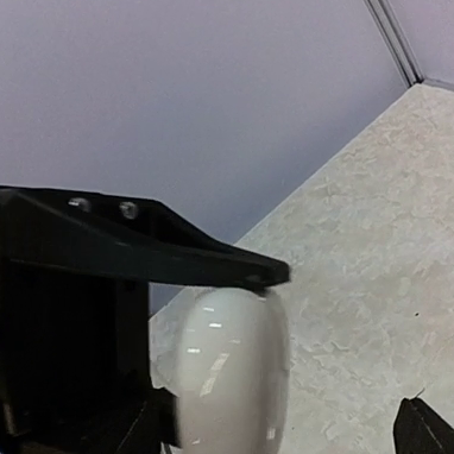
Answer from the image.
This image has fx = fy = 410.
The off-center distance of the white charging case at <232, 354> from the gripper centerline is one centimetre left.
